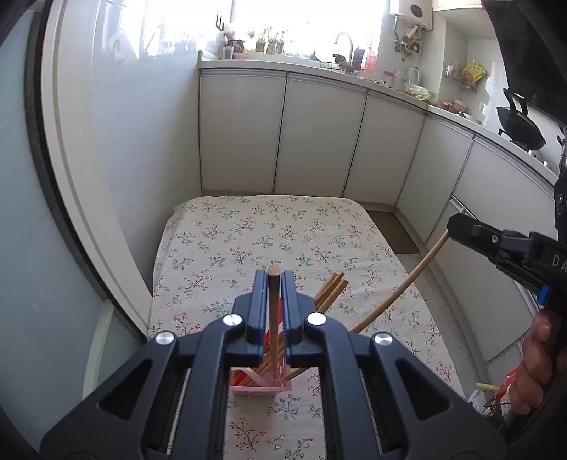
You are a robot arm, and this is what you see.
Q1. The spot at pixel <270, 404> and the spot at pixel <279, 46>: which one is nearer to the camera?
A: the spot at pixel <279, 46>
B: the spot at pixel <270, 404>
A1. B: the spot at pixel <270, 404>

Q2. Is the spot at pixel <181, 269> in front of the spot at pixel <247, 131>, as seen from the camera?
A: Yes
B: No
A2. A: Yes

Q3. What is the depth value of the spot at pixel <135, 146>?
A: 16.9 inches
B: 29.3 inches
C: 9.7 inches
A3. A: 16.9 inches

Q4. Which is farther from the spot the photo was taken from, the spot at pixel <148, 57> or the spot at pixel <119, 262>?
A: the spot at pixel <148, 57>
B: the spot at pixel <119, 262>
A4. A: the spot at pixel <148, 57>

Q5. Next, the distance between the spot at pixel <279, 46> and the spot at pixel <181, 269>.
A: 106.3 inches
B: 58.0 inches
A5. B: 58.0 inches

Q6. Distance between the spot at pixel <119, 262> and the spot at pixel <135, 146> please
A: 18.6 inches
B: 13.0 inches
C: 9.0 inches
D: 26.7 inches
A6. B: 13.0 inches

Q7. How far apart, point to point, are the spot at pixel <148, 57> and the spot at pixel <270, 404>?
A: 83.1 inches
B: 138.4 inches
C: 49.9 inches
D: 30.0 inches
A7. D: 30.0 inches

